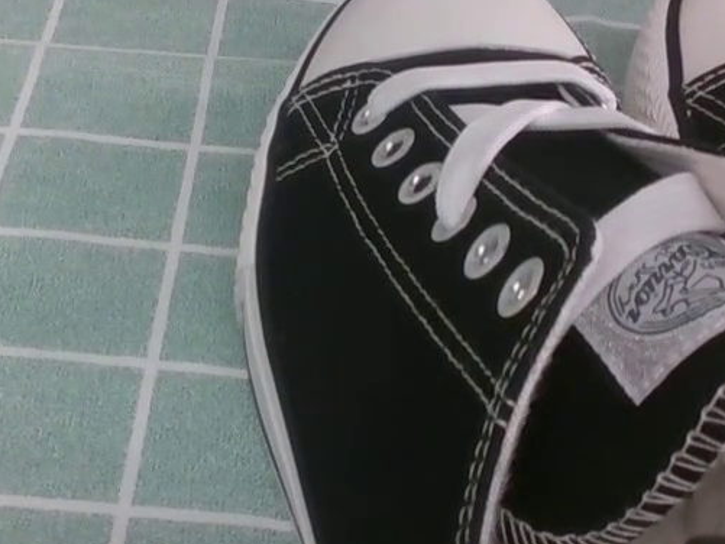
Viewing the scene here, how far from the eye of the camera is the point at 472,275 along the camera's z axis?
0.682 ft

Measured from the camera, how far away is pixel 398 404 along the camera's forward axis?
0.20 meters

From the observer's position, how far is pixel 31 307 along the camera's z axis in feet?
0.97

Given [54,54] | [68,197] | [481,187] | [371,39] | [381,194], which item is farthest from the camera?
[54,54]

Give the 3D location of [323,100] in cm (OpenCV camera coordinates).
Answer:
(-0.9, -3.7, 28.5)

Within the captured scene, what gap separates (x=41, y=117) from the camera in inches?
13.62

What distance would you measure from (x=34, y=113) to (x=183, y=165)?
0.04m

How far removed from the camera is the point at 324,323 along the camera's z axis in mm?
236

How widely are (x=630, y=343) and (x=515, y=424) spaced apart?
24mm

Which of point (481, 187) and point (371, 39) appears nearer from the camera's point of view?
point (481, 187)

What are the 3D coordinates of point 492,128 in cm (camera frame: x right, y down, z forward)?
(2.4, -2.6, 24.0)

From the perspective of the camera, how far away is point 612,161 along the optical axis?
0.747ft

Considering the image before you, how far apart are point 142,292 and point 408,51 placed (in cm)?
8.2

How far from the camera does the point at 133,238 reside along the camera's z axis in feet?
1.04

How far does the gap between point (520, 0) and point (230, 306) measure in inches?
3.82

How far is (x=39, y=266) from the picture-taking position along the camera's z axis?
0.30 metres

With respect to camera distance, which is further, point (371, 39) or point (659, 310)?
point (371, 39)

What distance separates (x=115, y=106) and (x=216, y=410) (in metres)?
0.11

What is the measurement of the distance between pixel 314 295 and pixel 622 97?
16.7 cm

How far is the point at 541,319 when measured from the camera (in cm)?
18.5

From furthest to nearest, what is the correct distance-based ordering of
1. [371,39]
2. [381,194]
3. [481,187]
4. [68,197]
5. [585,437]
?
[68,197], [371,39], [381,194], [481,187], [585,437]

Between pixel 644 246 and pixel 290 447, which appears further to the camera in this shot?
pixel 290 447

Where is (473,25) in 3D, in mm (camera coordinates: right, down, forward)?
(25, -55, 294)
